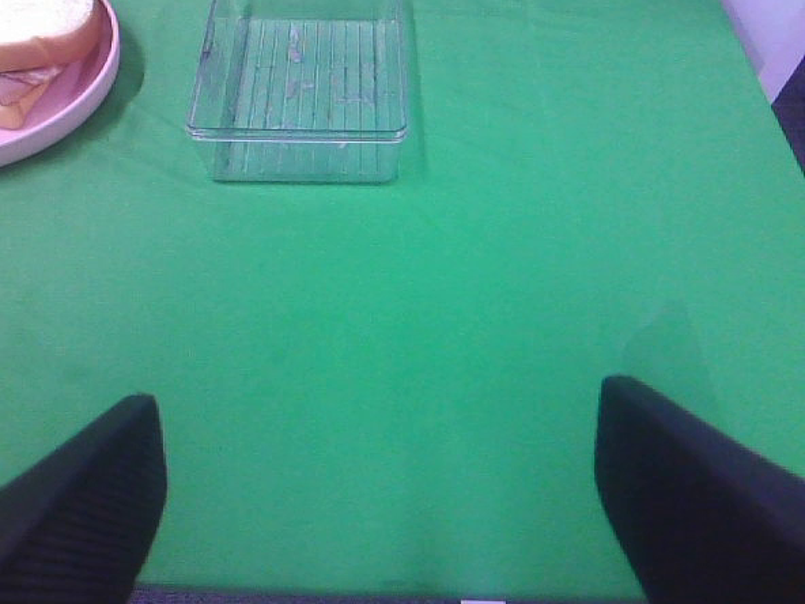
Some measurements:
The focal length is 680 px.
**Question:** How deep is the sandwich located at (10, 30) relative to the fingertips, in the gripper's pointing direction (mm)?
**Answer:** 372 mm.

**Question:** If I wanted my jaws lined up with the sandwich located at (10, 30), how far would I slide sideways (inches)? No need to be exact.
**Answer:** Left by 9 in.

